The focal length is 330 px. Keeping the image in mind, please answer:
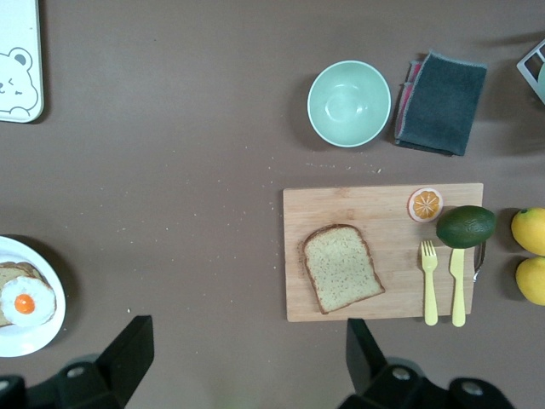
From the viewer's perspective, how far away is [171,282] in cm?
58.1

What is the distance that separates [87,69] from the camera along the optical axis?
1.668 feet

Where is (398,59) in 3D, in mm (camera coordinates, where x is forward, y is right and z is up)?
(505, 192, 226)

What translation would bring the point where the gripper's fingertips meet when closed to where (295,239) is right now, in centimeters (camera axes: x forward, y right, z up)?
(38.7, 4.5, 0.4)

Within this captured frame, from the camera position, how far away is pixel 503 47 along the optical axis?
502 millimetres

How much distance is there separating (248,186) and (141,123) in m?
0.197

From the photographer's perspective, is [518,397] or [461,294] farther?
[518,397]

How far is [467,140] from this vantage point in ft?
1.676

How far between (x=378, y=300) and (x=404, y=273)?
0.064 meters

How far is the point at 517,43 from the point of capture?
0.500 metres

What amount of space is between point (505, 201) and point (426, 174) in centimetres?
14.6

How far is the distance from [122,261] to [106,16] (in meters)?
0.391

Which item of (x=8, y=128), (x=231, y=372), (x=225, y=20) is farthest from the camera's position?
(x=231, y=372)

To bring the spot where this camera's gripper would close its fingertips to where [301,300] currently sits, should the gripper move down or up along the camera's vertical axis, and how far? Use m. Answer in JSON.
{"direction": "down", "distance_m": 0.105}

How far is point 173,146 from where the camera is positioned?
1.746ft

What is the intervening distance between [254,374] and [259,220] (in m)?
0.301

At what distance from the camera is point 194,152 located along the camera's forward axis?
534 millimetres

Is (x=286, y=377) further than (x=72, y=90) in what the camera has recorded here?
Yes

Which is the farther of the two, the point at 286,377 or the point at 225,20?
the point at 286,377

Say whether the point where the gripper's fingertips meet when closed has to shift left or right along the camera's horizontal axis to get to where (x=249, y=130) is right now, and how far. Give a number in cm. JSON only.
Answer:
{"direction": "left", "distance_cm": 2.9}

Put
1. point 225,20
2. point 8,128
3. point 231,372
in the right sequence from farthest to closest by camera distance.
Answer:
point 231,372 > point 8,128 > point 225,20

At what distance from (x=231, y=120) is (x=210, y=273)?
264 millimetres

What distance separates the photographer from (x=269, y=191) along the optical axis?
0.548 meters

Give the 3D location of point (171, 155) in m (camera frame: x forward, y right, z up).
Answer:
(0.535, -0.168, 0.082)

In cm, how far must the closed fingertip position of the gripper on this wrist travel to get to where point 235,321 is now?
46.3

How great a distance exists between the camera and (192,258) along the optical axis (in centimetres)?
57.2

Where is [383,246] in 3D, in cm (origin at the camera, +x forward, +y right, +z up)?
(55.5, 18.4, -6.9)
